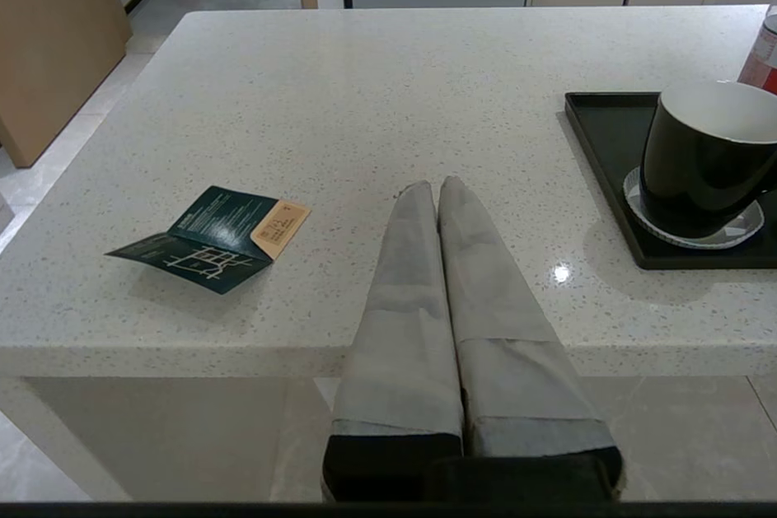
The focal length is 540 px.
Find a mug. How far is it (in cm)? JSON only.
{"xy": [727, 139], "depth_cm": 33.8}
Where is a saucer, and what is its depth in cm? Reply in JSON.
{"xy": [738, 230], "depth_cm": 39.9}
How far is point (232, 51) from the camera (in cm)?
68.8
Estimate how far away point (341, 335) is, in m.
0.353
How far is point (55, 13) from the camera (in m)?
2.204
